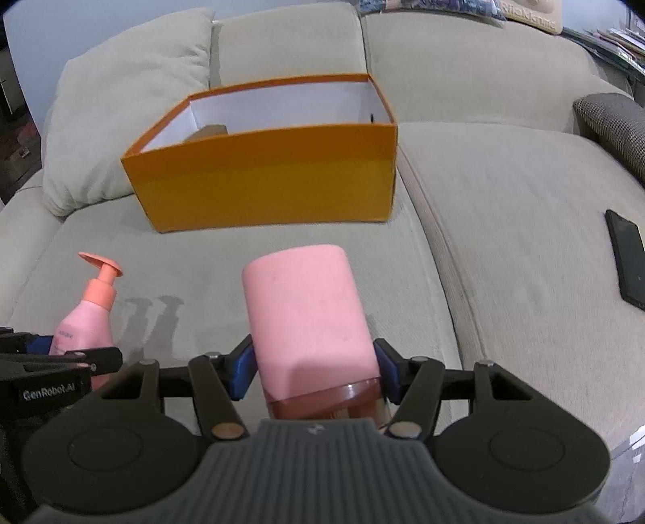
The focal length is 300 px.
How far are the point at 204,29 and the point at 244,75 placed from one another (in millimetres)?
146

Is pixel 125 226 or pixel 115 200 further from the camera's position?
pixel 115 200

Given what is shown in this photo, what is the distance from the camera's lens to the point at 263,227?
0.339 m

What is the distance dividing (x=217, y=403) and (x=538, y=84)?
85.5cm

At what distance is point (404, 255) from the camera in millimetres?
303

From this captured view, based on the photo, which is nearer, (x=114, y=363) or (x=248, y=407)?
(x=114, y=363)

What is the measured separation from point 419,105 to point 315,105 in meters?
0.276

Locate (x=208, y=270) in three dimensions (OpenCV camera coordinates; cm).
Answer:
(-12.3, 0.0, 30.8)

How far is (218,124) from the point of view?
43.8 cm

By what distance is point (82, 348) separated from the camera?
0.148m

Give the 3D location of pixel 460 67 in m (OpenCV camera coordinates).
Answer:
(0.303, -0.447, 0.501)

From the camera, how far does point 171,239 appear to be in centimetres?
34.8

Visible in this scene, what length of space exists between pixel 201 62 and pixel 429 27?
48.4 cm

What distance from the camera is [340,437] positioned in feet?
0.175

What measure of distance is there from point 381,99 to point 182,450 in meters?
0.363

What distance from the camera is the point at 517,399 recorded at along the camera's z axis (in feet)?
0.213

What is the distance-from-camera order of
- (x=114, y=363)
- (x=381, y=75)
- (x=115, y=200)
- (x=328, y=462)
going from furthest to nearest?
(x=381, y=75) → (x=115, y=200) → (x=114, y=363) → (x=328, y=462)

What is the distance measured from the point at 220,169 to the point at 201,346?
0.173 meters

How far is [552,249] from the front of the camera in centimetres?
28.2

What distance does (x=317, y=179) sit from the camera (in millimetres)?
290

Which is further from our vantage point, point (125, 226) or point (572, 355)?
point (125, 226)

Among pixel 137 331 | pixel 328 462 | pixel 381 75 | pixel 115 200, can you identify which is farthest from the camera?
pixel 381 75

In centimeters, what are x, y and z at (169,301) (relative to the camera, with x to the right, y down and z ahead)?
(-16.1, 3.2, 28.8)
